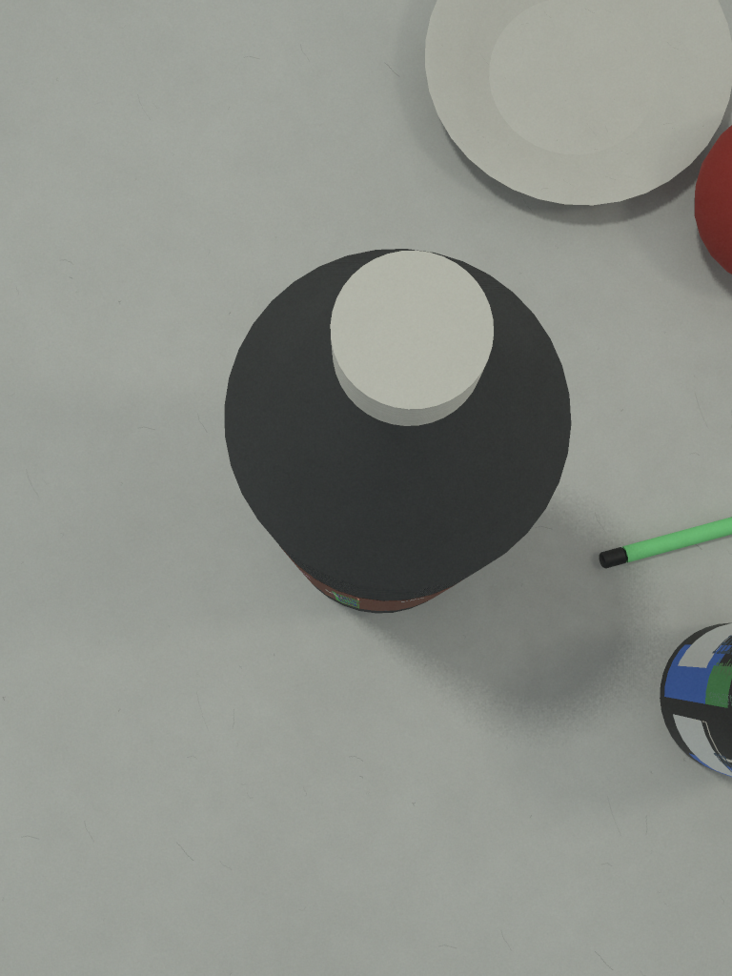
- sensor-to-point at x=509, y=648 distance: 20 in
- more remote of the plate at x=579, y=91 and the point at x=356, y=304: the plate at x=579, y=91
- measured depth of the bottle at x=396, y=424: 9 in
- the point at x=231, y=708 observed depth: 20 in
